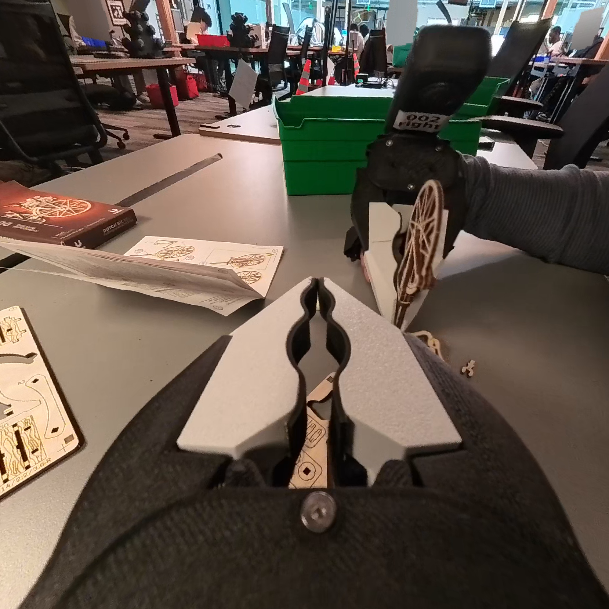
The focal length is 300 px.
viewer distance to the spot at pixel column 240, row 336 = 9.7 cm
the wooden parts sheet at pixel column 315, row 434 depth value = 17.4 cm
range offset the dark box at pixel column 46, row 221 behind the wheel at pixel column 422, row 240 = 16.0 cm
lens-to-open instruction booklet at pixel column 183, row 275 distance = 19.9 cm
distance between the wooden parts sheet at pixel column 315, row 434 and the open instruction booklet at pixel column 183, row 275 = 13.1 cm
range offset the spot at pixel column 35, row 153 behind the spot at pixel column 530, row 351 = 141.5 cm
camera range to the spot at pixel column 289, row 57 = 475.0 cm
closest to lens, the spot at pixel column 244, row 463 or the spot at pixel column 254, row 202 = The spot at pixel column 244, row 463
